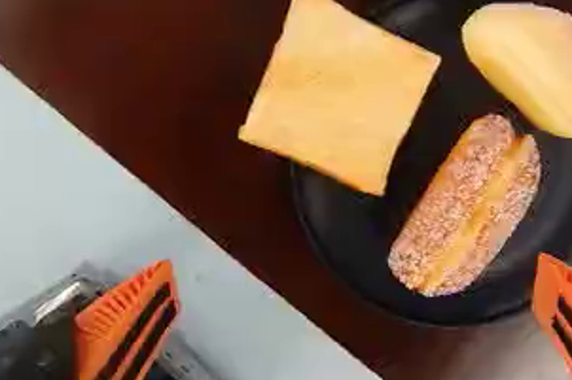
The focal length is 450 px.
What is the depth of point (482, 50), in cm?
29.7
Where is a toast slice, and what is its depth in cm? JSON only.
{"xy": [339, 91], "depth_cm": 30.6}
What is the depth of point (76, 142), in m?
0.961
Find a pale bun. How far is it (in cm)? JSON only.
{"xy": [538, 67], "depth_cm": 29.3}
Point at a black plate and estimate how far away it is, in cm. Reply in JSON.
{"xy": [347, 246], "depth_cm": 34.1}
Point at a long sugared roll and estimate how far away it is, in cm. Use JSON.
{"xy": [466, 207], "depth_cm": 29.6}
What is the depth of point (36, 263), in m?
0.983
